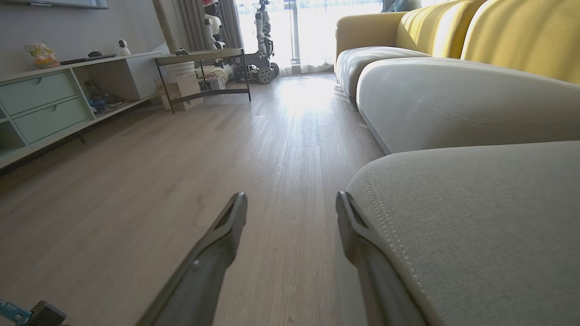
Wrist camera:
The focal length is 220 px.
Prompt: how much further back is the spot at pixel column 127, row 261 compared to the seat at pixel column 476, row 226
Answer in cm.
Response: The spot at pixel column 127, row 261 sits 44.2 cm further back.

Prompt: how much further back is the spot at pixel column 424, row 162 compared to the spot at pixel column 440, row 292
Answer in cm.
Response: The spot at pixel column 424, row 162 sits 14.9 cm further back.

Prompt: how much further back is the spot at pixel column 53, row 224 compared to the spot at pixel column 511, row 76
Answer in cm.
Response: The spot at pixel column 53, row 224 sits 16.5 cm further back.

Prompt: how much further back is the spot at pixel column 515, row 156 compared to the spot at pixel column 524, row 190
Answer in cm.
Response: The spot at pixel column 515, row 156 sits 6.4 cm further back.

Prompt: What distance separates the spot at pixel column 424, row 162 from the seat at pixel column 476, row 226? Answer in cm.
Response: The distance is about 13.2 cm.

Prompt: Straight-line distance, the spot at pixel column 515, row 156 to the spot at pixel column 127, row 261? Answer in cm.
Response: My estimate is 90.9 cm.

